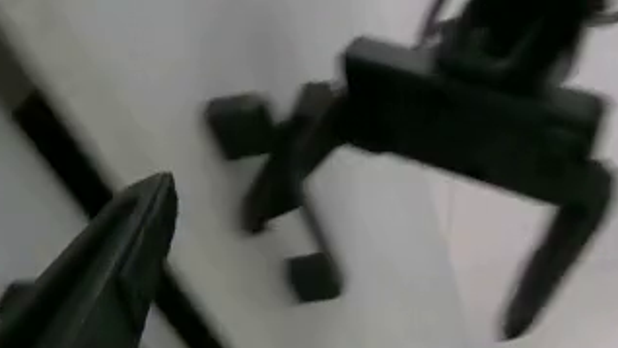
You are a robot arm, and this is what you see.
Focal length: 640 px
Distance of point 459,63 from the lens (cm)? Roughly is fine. 23 cm
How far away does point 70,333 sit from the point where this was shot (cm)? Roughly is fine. 9 cm
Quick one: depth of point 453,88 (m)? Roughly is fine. 0.23 m
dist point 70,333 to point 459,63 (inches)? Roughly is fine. 7 in
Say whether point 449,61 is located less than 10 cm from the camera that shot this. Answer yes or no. no
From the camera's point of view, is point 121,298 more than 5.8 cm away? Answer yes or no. yes
